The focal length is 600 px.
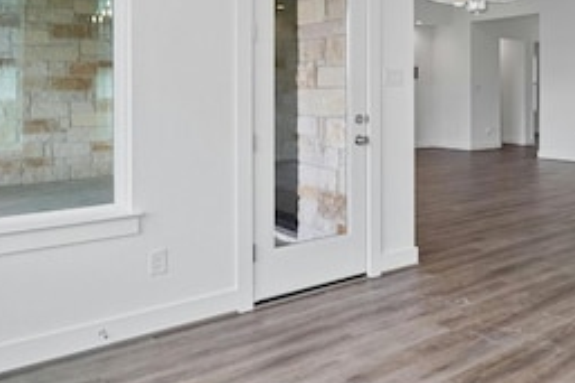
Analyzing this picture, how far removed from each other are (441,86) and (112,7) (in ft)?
32.0

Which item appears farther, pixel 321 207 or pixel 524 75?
pixel 524 75

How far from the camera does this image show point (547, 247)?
180 inches

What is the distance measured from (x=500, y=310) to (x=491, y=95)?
9180 millimetres

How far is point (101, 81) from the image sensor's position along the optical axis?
3.27 metres

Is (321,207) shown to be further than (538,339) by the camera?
Yes

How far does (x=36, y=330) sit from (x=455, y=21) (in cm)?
1019

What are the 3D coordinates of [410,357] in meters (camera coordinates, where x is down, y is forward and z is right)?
(0.76, 2.91, 0.60)

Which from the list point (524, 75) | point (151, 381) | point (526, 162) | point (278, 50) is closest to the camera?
point (151, 381)

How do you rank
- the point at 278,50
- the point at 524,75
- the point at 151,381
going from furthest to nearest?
the point at 524,75, the point at 278,50, the point at 151,381

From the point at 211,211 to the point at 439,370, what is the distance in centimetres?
149

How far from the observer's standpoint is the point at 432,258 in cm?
445

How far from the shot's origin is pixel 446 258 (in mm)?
4430

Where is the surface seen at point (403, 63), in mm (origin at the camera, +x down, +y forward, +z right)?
(-881, 4052, 813)

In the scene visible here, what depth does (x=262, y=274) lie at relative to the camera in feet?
12.3

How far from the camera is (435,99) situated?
1221 centimetres

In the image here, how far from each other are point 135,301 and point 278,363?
847 millimetres

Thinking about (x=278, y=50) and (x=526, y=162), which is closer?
(x=278, y=50)

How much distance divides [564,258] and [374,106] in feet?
6.02

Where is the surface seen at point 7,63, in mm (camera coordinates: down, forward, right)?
(-632, 3190, -1263)

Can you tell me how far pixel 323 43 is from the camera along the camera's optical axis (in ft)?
12.5

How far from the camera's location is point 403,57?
4034 millimetres

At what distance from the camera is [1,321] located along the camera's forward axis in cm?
312
